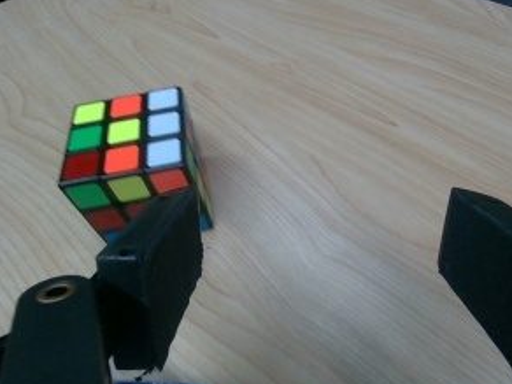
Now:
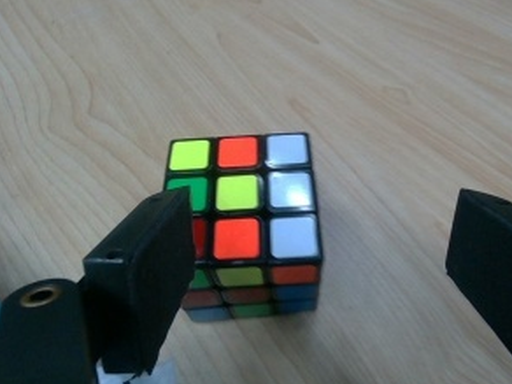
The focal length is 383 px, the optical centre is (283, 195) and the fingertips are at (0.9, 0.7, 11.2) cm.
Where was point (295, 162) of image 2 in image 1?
[168, 106]
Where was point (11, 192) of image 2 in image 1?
out of view
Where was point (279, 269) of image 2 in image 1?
[155, 176]
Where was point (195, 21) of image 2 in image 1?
[113, 34]
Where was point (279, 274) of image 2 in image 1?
[157, 181]
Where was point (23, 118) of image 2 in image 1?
out of view
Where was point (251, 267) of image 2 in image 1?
[133, 176]
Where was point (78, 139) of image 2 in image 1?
[13, 136]
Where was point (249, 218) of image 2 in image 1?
[131, 145]
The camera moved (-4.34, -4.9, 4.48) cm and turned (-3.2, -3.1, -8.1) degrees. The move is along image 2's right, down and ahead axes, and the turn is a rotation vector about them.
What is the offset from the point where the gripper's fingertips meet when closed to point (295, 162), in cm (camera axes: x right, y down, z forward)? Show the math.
Same point in image 1: (168, 106)
Lens distortion: small
Corrected for the turn = (168, 106) rotated by (3.2, 3.1, 8.1) degrees = (204, 71)
Shift in x = 204 − 295 = -91 px
Pixels from centre = 204 − 283 = -79 px
Depth = (focal length × move right − pixels from centre × move ahead) ÷ shift = (383 × (-4.34) − (-79) × 4.48) ÷ (-91) = (-1662.22 − (-353.92)) ÷ (-91) = -1308.3 ÷ (-91) = 14.4 cm
Right of the camera = (x − centre x) × depth ÷ focal length = (295 − 283) × 14.4 ÷ 383 = 0.5 cm
Down from the camera = (y − centre y) × depth ÷ focal length = (162 − 195) × 14.4 ÷ 383 = -1.2 cm
From the fingertips = (right, down, depth) − fingertips = (0.5, -1.2, 14.4) − (0.9, 0.7, 11.2) = (-0.4, -1.9, 3.2) cm
Between the fingers? no
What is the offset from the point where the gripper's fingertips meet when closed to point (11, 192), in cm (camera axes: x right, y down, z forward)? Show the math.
Same point in image 1: out of view, so can't triangulate
Estimated depth ≈ 20.8 cm
Right of the camera ≈ -15.0 cm
Down from the camera ≈ -0.2 cm
From the fingertips = (right, down, depth) − fingertips = (-15.0, -0.2, 20.8) − (0.9, 0.7, 11.2) = (-15.9, -0.9, 9.6) cm
Between the fingers? no
